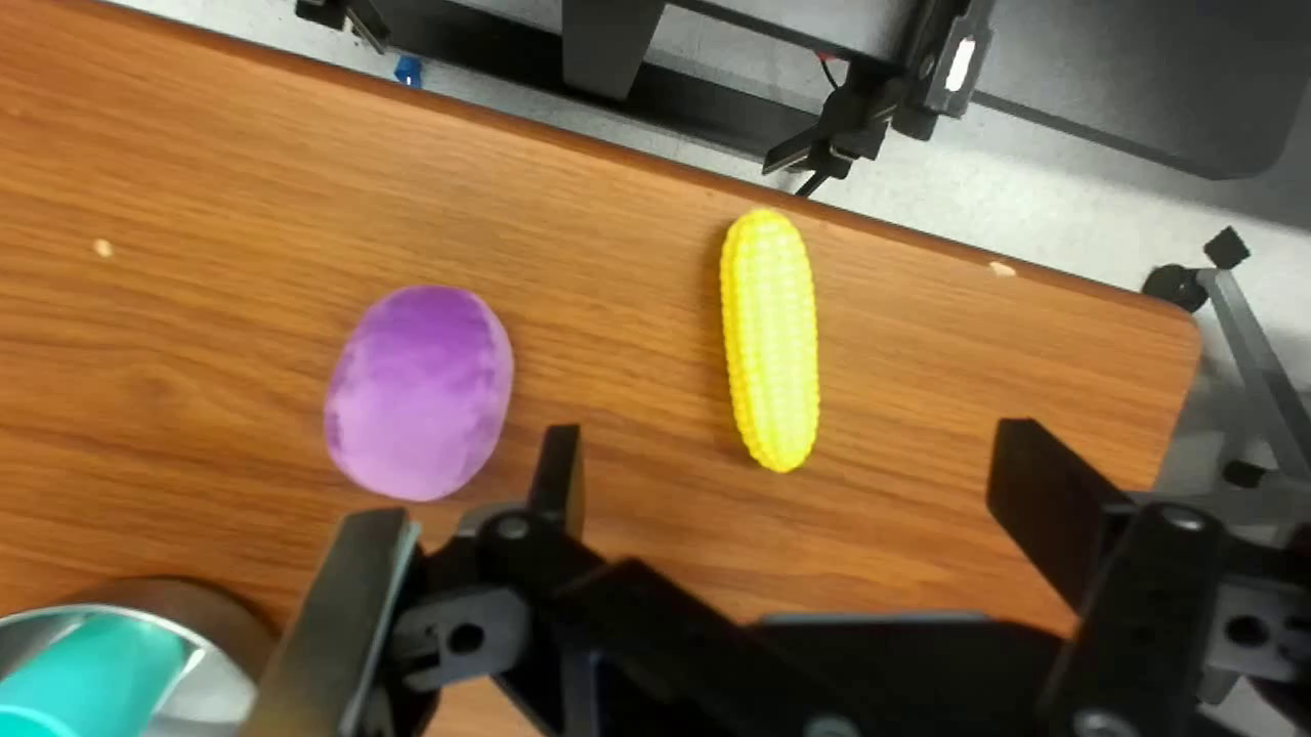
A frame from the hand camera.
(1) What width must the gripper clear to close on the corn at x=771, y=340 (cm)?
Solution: 3.5 cm
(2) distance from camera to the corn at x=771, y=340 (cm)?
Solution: 27.0 cm
